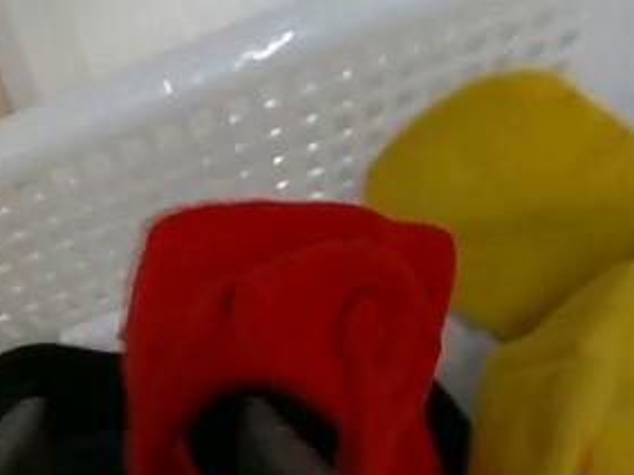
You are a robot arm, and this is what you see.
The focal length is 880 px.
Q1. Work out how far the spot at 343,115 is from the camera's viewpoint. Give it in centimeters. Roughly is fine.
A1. 27 cm

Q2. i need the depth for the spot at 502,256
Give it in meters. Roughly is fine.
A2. 0.29 m

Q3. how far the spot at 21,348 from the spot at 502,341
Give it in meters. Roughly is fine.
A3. 0.16 m

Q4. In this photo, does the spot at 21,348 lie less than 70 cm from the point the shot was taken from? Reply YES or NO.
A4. YES

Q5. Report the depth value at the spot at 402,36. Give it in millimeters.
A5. 251 mm

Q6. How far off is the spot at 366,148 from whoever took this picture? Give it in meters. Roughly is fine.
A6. 0.29 m

